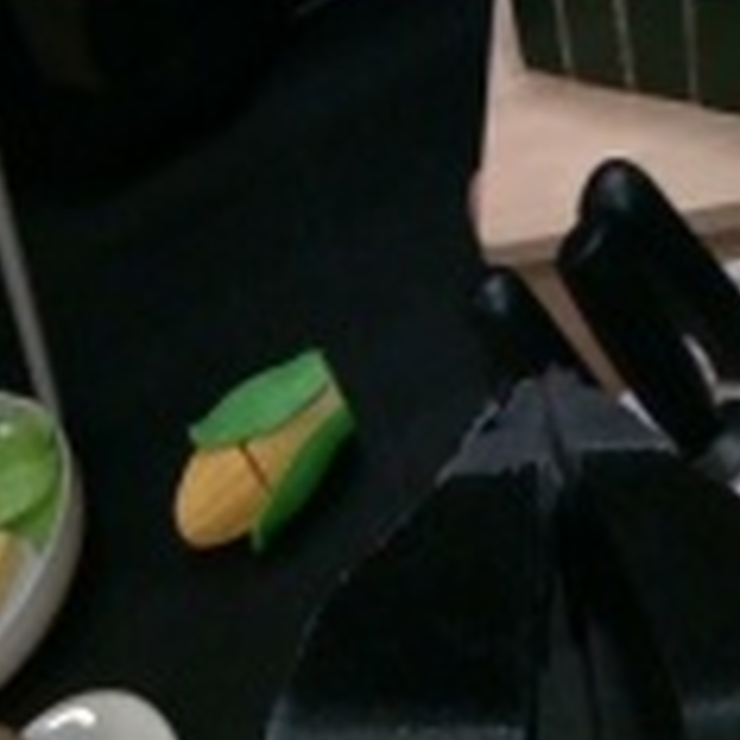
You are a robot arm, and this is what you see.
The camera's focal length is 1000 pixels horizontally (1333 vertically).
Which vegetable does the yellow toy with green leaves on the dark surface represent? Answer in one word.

Corn

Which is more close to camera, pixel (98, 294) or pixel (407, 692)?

Pixel (407, 692)

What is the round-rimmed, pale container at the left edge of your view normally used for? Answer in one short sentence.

It is normally used for holding things such as food.

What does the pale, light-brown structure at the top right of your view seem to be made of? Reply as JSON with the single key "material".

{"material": "wood"}

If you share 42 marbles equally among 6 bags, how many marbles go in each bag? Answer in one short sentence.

Each bag gets 7 marbles.

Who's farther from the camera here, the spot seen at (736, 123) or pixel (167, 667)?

Pixel (167, 667)

